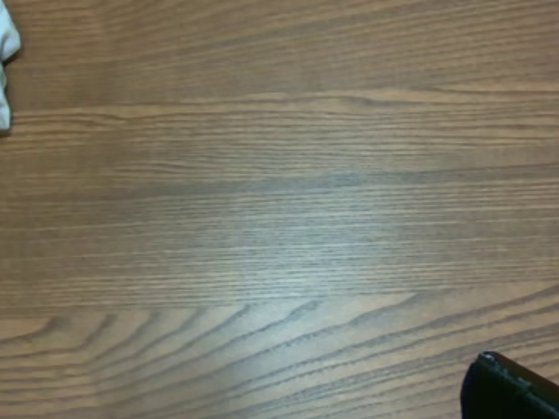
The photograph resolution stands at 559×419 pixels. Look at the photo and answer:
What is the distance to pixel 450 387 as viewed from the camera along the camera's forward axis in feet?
1.128

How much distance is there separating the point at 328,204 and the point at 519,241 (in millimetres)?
141

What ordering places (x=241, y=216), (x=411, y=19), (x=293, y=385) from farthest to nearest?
(x=411, y=19), (x=241, y=216), (x=293, y=385)

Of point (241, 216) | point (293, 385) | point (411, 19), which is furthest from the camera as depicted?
point (411, 19)

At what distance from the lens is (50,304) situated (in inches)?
13.03

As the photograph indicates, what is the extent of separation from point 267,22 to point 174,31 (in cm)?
7.9

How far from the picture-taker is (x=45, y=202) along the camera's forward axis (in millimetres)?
352

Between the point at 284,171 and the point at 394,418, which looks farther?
the point at 284,171

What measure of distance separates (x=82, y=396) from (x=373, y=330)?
0.648 ft

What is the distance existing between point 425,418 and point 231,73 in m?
0.286

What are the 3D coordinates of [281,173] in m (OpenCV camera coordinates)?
(0.000, -0.027, 0.379)

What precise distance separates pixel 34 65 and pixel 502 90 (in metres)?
0.382

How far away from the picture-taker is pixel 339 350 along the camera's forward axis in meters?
0.343

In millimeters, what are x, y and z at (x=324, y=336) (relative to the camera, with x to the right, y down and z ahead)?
(29, 86, 345)

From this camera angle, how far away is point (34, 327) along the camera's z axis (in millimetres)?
325

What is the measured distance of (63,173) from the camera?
1.182 feet

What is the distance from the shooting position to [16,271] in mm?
335

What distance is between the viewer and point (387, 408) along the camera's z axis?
33.5 cm

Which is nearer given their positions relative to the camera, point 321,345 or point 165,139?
point 321,345

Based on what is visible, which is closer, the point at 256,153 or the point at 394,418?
the point at 394,418

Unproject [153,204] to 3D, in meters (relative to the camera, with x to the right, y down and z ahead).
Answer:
(-0.093, -0.004, 0.361)

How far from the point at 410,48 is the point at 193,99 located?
0.612 ft

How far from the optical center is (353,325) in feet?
1.147
